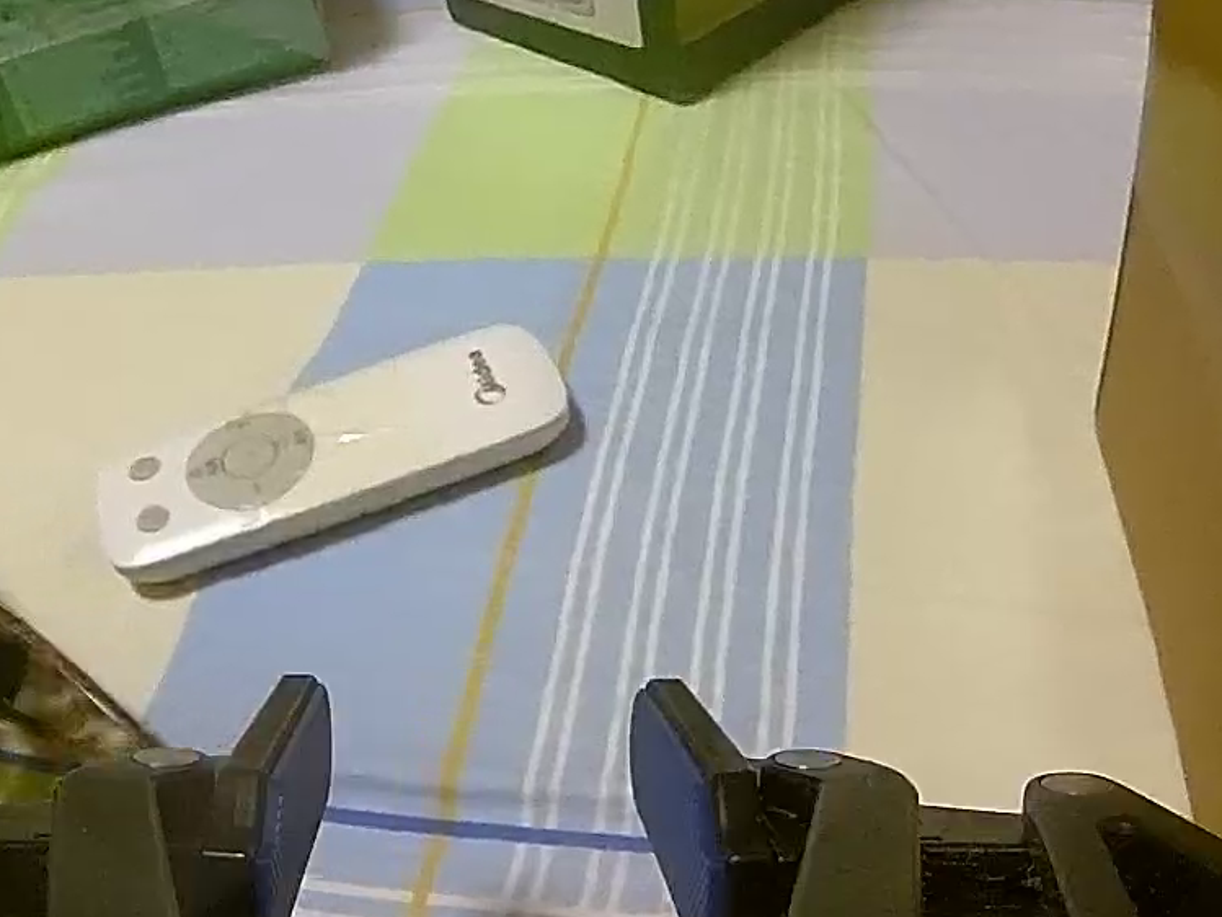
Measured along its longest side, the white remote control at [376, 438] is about 115mm.
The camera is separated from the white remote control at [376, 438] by 286mm.
